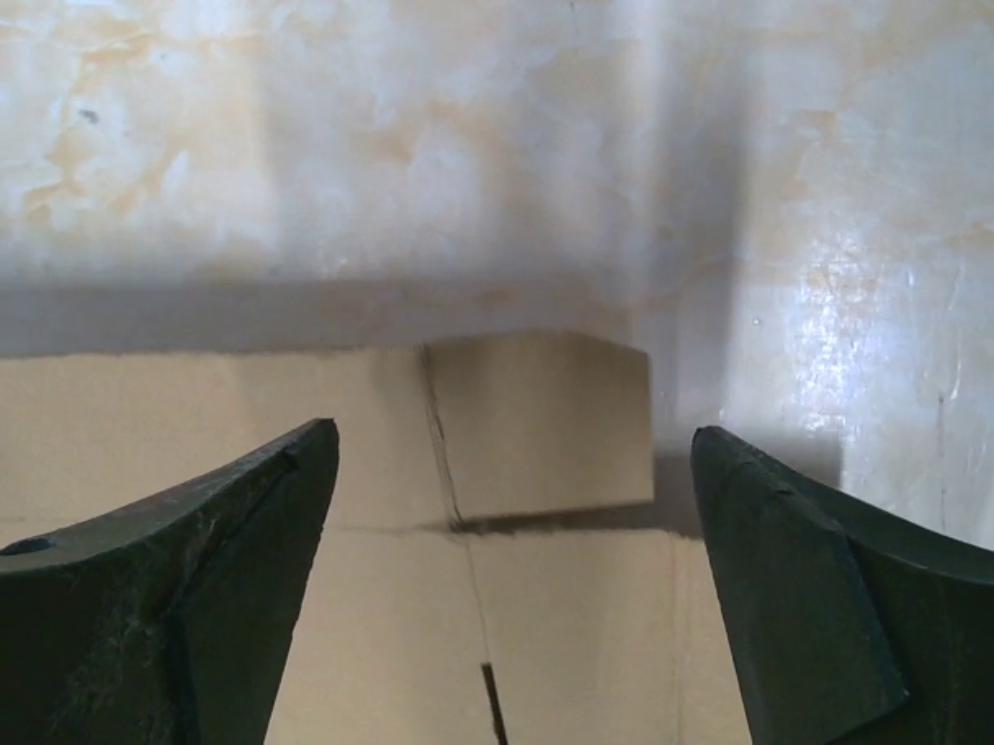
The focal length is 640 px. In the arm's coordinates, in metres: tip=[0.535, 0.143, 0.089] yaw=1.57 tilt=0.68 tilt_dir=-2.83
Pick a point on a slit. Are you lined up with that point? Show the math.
Slit: at (484, 667)
Where the gripper would land if lowered straight down: (539, 400)
Offset right in the image ≈ -0.018 m
Offset up in the image ≈ -0.099 m
Image right, in the arm's axes = (cos(yaw), sin(yaw)) = (cos(1.57), sin(1.57)) = (0.001, 1.000)
Image up, in the arm's axes = (-sin(yaw), cos(yaw)) = (-1.000, 0.001)
Move = offset right * image right + offset up * image up = -0.018 * (0.001, 1.000) + (-0.099) * (-1.000, 0.001) = (0.099, -0.018) m
Target = tip + move = (0.535, 0.143) + (0.099, -0.018) = (0.634, 0.125) m
Distance to move = sqrt(0.099^2 + (-0.018)^2) = 0.101 m
Lined up (within 0.02 m)? 0.101 >= 0.02, so no
